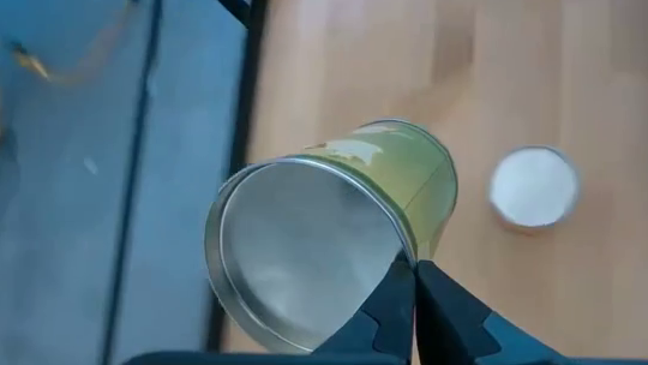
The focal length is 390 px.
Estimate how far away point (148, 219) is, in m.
1.65
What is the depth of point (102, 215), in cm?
173.5
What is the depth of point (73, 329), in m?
1.71
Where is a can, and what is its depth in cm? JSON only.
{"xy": [322, 210], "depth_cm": 13.0}
